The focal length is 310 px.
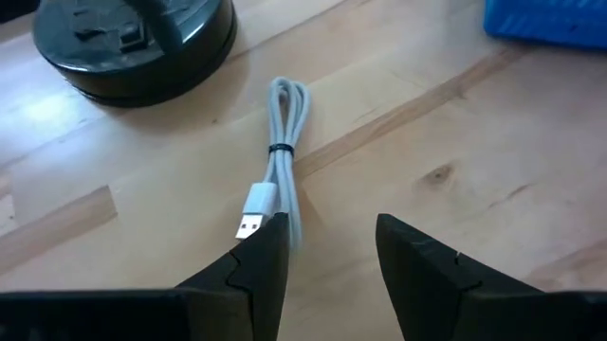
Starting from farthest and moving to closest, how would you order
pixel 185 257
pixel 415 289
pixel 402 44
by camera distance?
pixel 402 44, pixel 185 257, pixel 415 289

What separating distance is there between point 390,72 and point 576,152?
4.42 inches

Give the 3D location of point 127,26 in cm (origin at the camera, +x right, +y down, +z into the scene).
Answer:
(-10.9, -9.0, 18.6)

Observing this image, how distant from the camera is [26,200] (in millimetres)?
175

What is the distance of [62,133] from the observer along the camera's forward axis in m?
0.193

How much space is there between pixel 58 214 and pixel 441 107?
0.229 m

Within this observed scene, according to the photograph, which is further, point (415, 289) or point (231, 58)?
point (231, 58)

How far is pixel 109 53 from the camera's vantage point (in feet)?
0.584

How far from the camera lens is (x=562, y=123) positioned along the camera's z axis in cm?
17.4

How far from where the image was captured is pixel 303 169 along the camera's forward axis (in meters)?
0.173

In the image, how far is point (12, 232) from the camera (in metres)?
0.167

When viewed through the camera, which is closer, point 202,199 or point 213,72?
point 202,199

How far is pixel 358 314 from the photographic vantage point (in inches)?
5.54

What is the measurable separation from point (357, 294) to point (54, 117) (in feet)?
0.713

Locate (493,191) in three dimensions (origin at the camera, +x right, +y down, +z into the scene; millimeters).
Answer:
(99, 10, 160)

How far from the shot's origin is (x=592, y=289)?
0.468 ft

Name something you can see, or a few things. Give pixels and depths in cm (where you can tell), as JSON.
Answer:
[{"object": "white USB cable", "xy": [286, 152]}, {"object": "black stand", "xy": [134, 43], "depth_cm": 17.9}, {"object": "silver connector", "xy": [253, 225]}]

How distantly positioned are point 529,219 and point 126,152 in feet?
0.742
